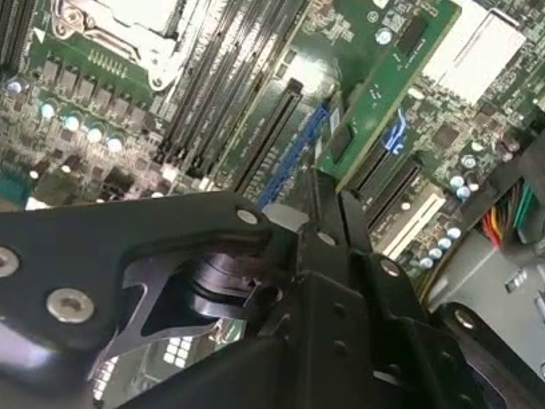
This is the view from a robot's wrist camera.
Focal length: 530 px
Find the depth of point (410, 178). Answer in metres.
From where the picture was taken, point (410, 178) is about 0.304 metres away.

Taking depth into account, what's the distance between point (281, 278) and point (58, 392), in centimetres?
The real-world distance between point (281, 278) and point (58, 392) is approximately 5.8 centimetres.

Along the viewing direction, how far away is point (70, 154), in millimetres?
Point (70, 154) appears at a camera distance of 327 millimetres.

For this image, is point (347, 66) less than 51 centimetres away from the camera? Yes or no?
yes

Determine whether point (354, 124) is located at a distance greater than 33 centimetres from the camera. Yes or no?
no

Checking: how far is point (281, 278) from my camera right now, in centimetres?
Point (281, 278) appears at a camera distance of 12.0 centimetres.

